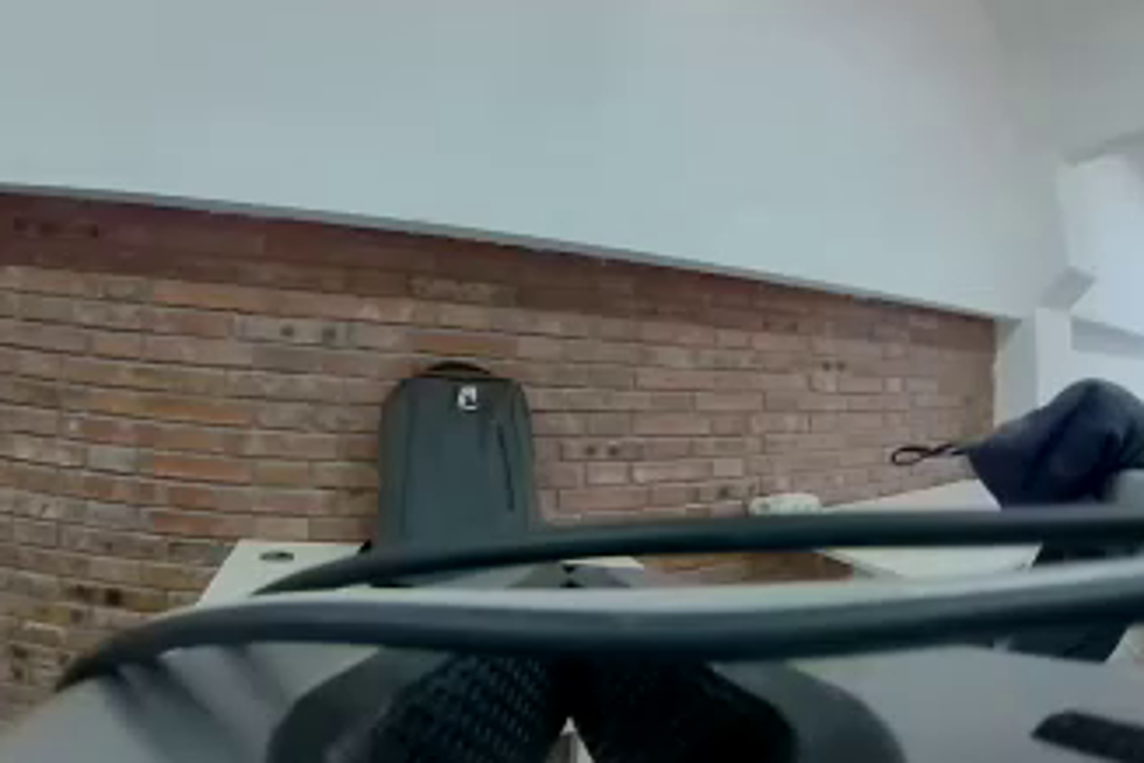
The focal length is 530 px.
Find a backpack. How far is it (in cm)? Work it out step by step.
Position in the image: (460, 460)
Endpoints: (379, 456), (533, 450)
Apparent size = sqrt((533 - 379)^2 + (456 - 450)^2) = 154 px
Real size: about 28.3 cm
Distance from the camera = focal length * real size / apparent size = 530 * 28.3 / 154 = 97.4 cm
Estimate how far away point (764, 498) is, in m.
1.359
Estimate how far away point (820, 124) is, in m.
1.339
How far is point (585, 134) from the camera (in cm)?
109.7
